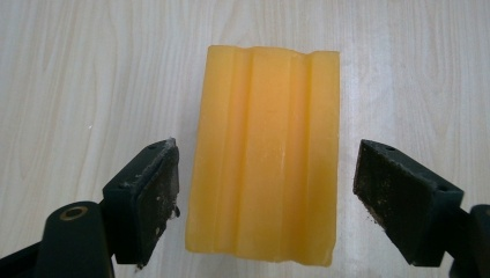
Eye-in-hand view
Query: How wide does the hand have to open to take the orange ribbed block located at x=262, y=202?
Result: 7 cm
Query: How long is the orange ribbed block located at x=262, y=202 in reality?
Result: 10 cm
